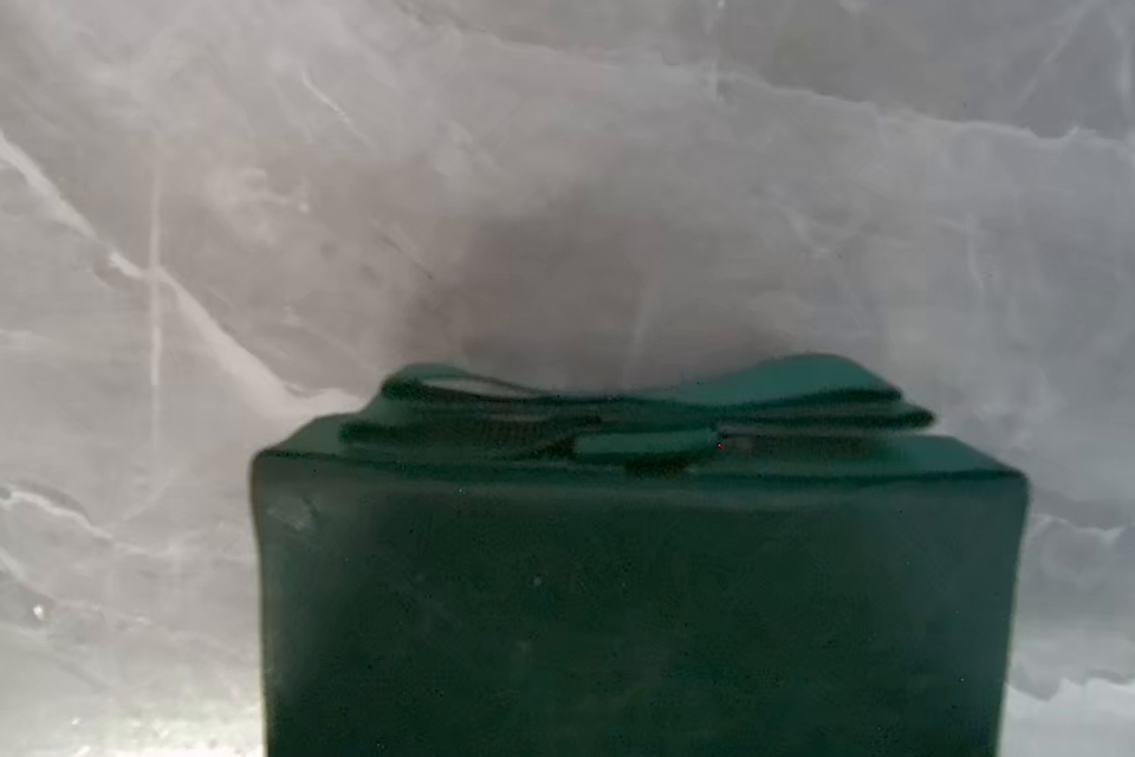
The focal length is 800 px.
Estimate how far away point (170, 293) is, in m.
0.114
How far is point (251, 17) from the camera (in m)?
0.111
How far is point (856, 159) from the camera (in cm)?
11.8
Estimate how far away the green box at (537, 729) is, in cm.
8.7
